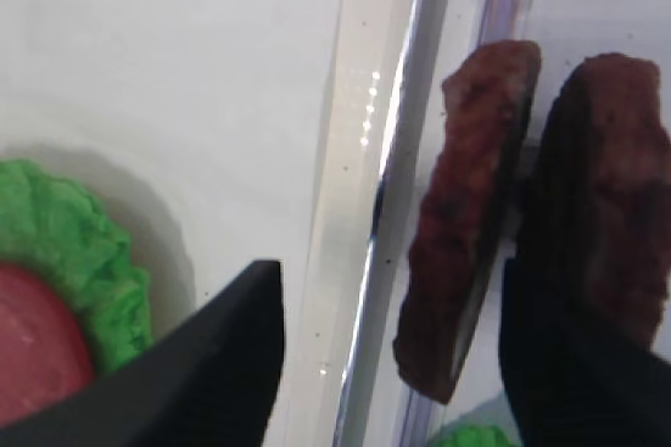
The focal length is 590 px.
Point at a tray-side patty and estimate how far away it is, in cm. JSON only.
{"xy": [470, 219], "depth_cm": 11.0}
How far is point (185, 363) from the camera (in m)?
0.08
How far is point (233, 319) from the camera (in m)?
0.09
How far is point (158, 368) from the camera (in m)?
0.08
